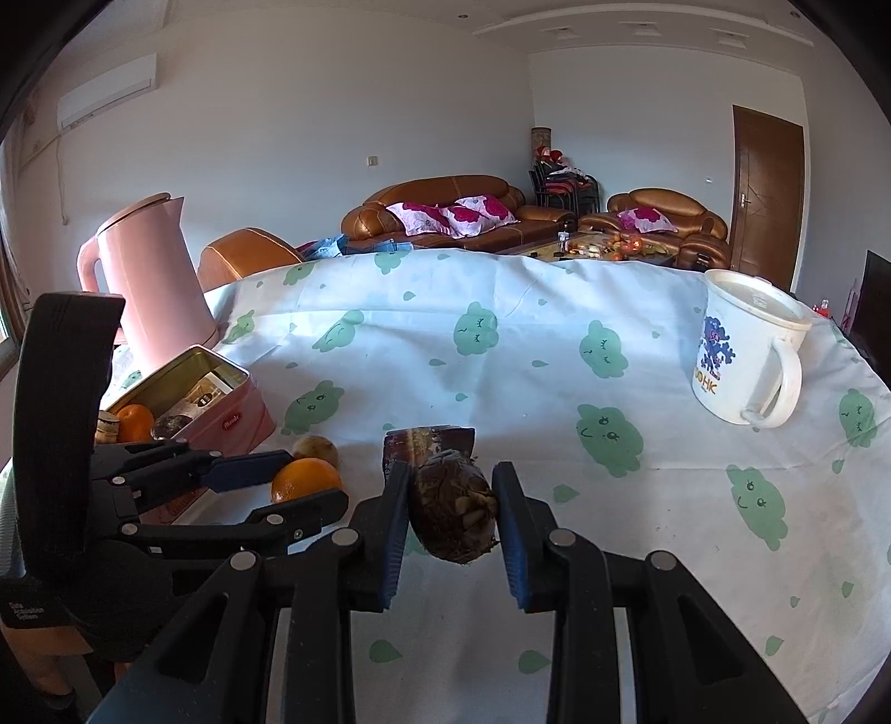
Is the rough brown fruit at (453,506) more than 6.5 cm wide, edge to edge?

no

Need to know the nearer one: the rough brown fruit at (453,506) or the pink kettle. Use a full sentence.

Checking the rough brown fruit at (453,506) against the pink kettle, the one with less depth is the rough brown fruit.

